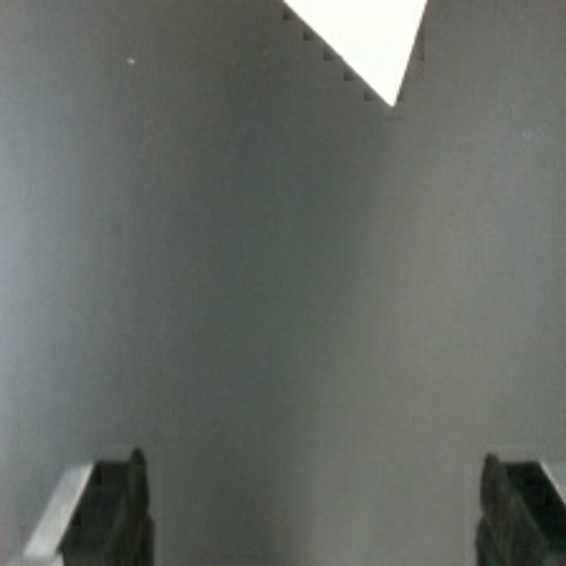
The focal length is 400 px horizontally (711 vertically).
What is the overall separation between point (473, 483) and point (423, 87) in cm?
12.0

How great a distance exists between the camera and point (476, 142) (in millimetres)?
185

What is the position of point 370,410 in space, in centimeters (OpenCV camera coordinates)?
(4.2, 3.7, 20.0)

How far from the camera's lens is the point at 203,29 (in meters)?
0.168

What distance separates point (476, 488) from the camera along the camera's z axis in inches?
8.35

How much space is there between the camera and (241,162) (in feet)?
0.581

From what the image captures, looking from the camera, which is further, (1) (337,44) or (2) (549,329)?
(2) (549,329)

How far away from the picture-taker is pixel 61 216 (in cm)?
17.4

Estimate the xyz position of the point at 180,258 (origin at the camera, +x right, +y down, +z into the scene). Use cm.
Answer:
(-4.8, -0.5, 18.1)

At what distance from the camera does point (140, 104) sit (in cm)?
17.0

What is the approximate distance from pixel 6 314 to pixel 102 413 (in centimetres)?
4.8

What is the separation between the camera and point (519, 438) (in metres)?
0.210

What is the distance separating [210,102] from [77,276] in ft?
0.243

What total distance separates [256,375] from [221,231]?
0.141 ft

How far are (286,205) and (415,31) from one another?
71 millimetres

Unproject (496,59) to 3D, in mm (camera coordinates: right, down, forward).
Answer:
(94, -55, 180)

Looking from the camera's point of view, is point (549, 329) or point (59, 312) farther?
point (549, 329)

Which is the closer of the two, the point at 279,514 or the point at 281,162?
the point at 281,162

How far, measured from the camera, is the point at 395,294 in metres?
0.192

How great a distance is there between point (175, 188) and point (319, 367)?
0.082 meters

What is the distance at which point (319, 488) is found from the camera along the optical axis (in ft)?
0.672
